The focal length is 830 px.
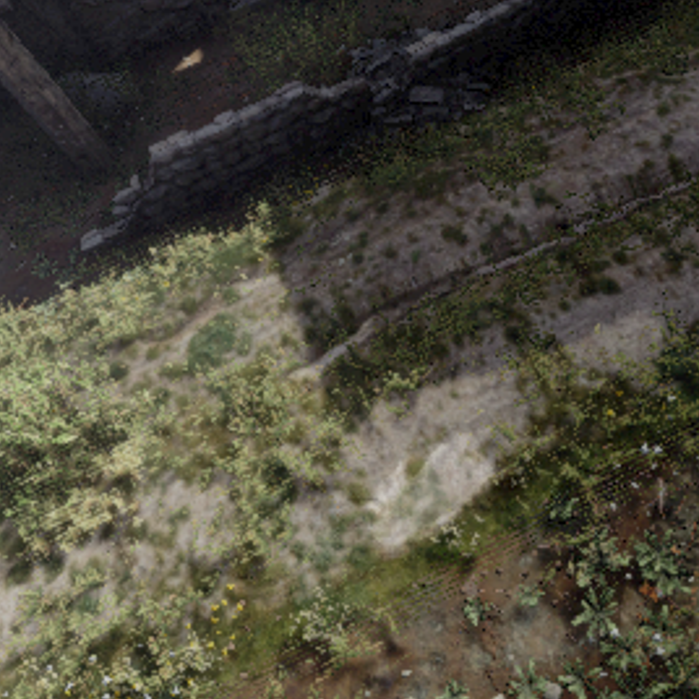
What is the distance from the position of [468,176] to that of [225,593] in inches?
179

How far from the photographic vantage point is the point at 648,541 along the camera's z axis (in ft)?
19.7

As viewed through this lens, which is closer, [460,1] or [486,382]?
[486,382]

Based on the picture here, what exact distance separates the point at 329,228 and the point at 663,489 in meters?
4.48

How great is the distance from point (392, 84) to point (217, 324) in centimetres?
331

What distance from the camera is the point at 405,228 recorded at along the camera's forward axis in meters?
8.57

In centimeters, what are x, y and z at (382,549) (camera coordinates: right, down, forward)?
(32, 156, 683)

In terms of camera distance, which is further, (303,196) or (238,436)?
(303,196)

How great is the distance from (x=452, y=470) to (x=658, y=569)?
1.84 m

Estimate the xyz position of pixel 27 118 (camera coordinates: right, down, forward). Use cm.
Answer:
(-411, -313, 1219)

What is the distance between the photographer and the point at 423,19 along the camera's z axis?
10.7 meters

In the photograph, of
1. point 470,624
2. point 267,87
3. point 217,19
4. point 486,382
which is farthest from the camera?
point 217,19

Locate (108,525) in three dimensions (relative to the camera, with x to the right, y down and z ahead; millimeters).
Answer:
(-1944, 1473, 7900)

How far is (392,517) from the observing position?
691cm

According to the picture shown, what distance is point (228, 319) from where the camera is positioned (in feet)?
28.7

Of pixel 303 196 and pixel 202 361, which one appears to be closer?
pixel 202 361

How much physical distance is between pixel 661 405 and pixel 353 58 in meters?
6.40

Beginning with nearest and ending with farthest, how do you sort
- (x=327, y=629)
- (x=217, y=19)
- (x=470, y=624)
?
(x=470, y=624) → (x=327, y=629) → (x=217, y=19)

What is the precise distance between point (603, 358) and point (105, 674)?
462 centimetres

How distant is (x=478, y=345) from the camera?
7.46 metres

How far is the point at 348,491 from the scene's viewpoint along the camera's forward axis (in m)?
7.17

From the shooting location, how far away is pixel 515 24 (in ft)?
30.4

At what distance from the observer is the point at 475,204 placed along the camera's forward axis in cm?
840
